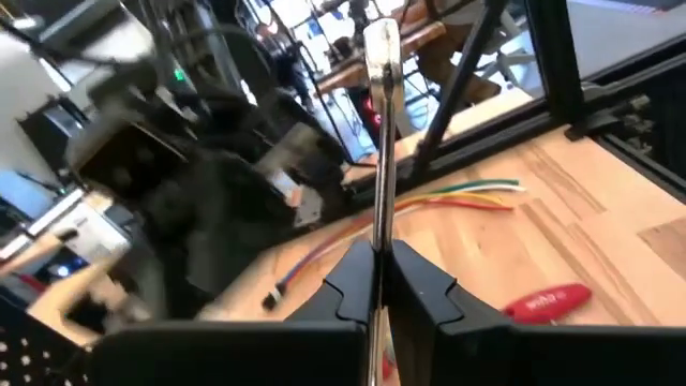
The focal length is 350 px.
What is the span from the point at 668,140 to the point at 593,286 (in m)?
0.349

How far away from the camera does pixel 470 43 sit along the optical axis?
0.438m

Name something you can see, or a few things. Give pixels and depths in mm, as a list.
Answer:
- slim silver wrench (386, 128): 98 mm

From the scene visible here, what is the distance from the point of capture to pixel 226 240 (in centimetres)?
18.0

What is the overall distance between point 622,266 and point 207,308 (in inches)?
13.53

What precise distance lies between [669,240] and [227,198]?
37.0cm

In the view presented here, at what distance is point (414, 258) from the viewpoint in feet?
0.290

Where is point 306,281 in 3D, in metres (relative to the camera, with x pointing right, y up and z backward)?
(-0.059, -0.124, -0.507)

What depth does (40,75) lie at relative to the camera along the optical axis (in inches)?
154.37

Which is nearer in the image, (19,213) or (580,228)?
(580,228)

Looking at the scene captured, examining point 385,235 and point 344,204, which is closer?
point 385,235

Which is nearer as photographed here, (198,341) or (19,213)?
(198,341)

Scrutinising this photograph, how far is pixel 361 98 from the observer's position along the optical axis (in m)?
2.361

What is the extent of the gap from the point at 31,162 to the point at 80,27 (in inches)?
65.43

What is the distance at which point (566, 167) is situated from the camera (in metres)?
0.431

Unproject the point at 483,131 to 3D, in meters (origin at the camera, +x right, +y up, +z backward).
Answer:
(0.216, 0.102, -0.543)

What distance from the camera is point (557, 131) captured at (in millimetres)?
491

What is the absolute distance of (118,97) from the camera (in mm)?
226
